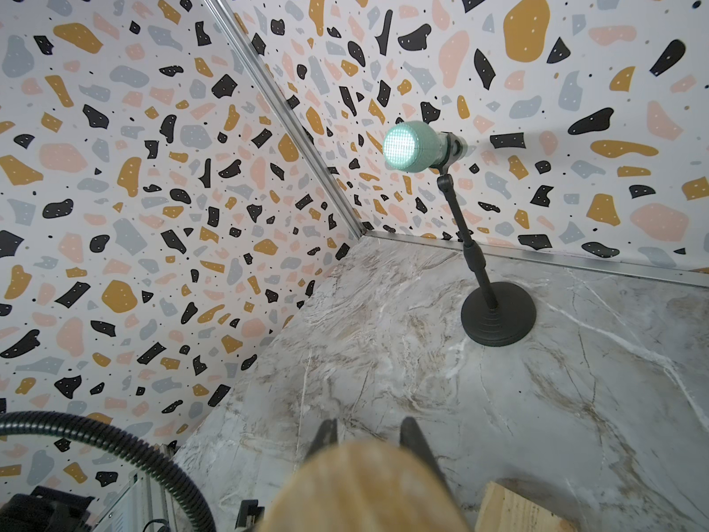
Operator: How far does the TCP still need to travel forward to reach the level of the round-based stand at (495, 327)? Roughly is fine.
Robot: Something like 31 centimetres.
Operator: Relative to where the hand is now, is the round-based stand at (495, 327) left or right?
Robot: Right for the round-based stand at (495, 327).
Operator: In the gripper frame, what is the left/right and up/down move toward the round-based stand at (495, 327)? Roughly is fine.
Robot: You'd move 19 centimetres right and 20 centimetres down.
